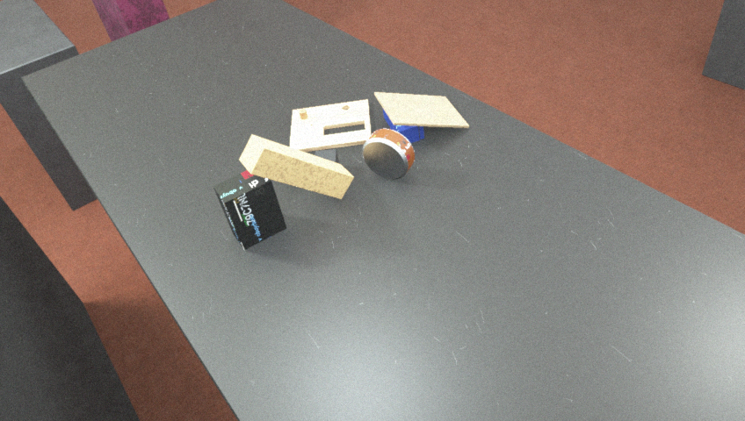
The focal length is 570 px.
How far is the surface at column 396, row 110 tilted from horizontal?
21°
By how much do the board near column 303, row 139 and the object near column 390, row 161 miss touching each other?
6.6 cm
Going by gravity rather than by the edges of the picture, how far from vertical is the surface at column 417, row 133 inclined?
0°
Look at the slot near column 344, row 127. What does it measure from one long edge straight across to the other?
3.2 cm
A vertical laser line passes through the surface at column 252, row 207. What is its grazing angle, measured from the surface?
0°
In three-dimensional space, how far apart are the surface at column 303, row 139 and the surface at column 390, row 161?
21.9 cm
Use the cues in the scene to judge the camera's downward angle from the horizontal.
43°
